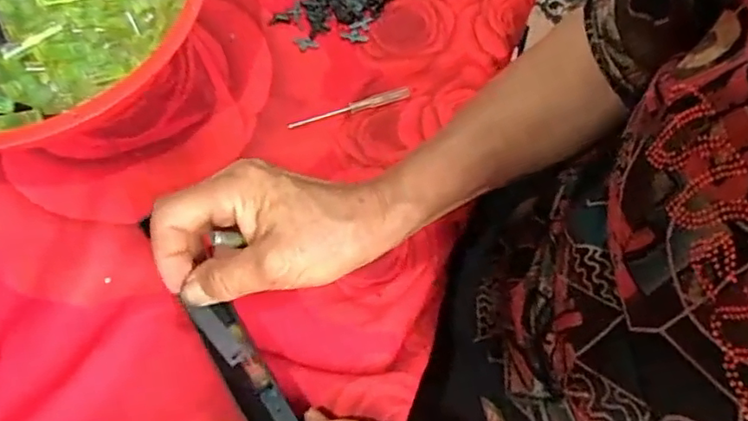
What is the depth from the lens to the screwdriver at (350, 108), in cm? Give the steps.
Edges: (287, 128), (410, 91)
Real size across the view ≈ 9.1 cm
Size in the image = √((410 - 287)² + (128 - 91)²) = 128 px
Focal length ≈ 590 px
Depth = focal length × real size / size in the image = 590 × 9.1 / 128 = 41.9 cm
